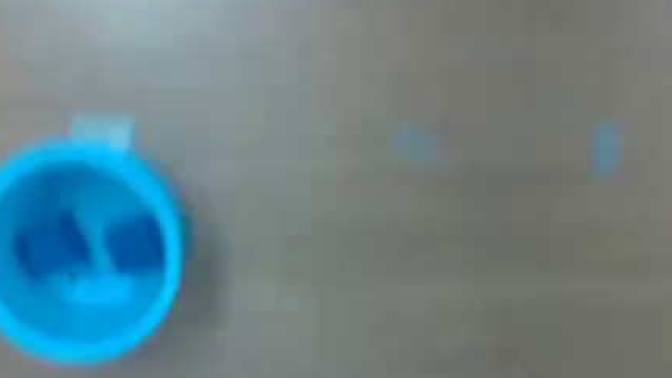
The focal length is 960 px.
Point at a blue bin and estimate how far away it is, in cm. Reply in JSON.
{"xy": [76, 247], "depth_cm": 49.5}
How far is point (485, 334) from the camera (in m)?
0.504
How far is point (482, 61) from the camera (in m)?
0.471
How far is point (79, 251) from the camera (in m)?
0.495
